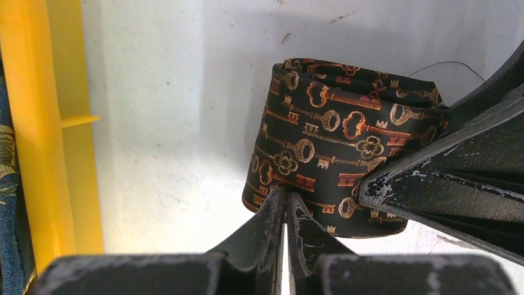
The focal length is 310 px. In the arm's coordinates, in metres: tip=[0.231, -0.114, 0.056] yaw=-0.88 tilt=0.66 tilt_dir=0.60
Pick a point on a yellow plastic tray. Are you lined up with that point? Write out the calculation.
Yellow plastic tray: at (37, 11)
Going straight down, the gripper lands at: (278, 171)
Gap right in the image ~ -0.093 m
Gap up in the image ~ 0.081 m
Image right, in the arm's axes = (cos(yaw), sin(yaw)) = (cos(-0.88), sin(-0.88)) = (0.637, -0.771)
Image up, in the arm's axes = (-sin(yaw), cos(yaw)) = (0.771, 0.637)
Move = gap right * image right + gap up * image up = -0.093 * (0.637, -0.771) + 0.081 * (0.771, 0.637) = (0.003, 0.123) m
Target = tip + move = (0.231, -0.114) + (0.003, 0.123) = (0.234, 0.009) m
Length of the move = sqrt(0.003**2 + 0.123**2) = 0.123 m
Lined up (within 0.02 m)? 0.123 >= 0.02, so no
